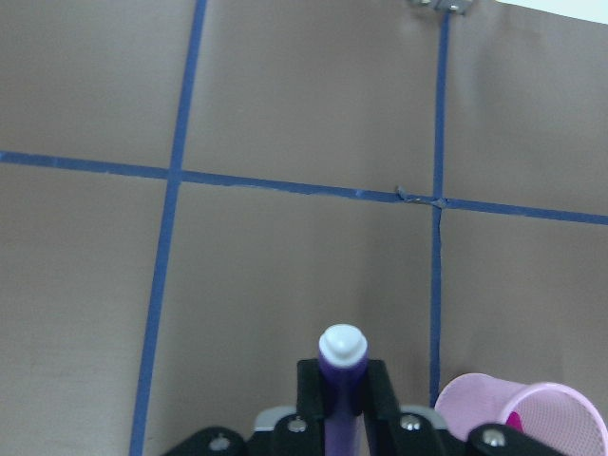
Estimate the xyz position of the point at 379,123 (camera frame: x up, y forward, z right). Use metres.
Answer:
(0.103, 0.431, 0.071)

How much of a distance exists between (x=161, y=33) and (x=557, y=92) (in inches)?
16.28

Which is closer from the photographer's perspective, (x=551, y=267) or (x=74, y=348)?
(x=74, y=348)

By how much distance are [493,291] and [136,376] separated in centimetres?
32.4

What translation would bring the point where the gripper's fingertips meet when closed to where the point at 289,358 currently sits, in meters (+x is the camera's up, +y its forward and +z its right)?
(-0.052, 0.212, -0.027)

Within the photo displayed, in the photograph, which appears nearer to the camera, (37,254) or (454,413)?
(37,254)

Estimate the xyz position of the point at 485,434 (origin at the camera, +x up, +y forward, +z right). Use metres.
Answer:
(-0.049, 0.104, 0.043)

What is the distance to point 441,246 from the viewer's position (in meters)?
0.416

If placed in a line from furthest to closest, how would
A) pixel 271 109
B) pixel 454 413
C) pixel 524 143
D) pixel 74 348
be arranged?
pixel 524 143, pixel 271 109, pixel 454 413, pixel 74 348

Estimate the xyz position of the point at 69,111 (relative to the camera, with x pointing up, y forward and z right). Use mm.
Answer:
(103, 382, -205)

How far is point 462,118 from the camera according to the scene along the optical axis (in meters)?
0.448

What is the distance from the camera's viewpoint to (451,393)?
0.386m

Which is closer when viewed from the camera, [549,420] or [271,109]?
[549,420]

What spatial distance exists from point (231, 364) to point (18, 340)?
0.541 feet

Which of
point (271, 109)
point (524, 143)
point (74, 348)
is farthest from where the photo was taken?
point (524, 143)

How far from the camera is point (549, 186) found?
0.450 meters

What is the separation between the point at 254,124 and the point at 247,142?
0.019 metres

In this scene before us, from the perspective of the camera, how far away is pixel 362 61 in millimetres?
441

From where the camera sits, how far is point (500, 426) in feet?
0.356

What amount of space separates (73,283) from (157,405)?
118 mm

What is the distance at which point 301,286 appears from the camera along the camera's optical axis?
1.267ft

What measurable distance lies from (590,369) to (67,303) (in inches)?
18.54

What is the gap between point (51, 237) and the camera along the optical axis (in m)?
0.359

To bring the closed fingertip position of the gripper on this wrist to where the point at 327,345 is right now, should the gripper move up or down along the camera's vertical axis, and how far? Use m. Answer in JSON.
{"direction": "up", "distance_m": 0.021}

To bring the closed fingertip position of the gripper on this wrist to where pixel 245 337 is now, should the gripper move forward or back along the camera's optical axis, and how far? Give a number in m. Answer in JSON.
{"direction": "forward", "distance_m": 0.209}

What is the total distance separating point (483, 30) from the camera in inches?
18.68

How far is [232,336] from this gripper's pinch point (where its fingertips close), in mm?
223
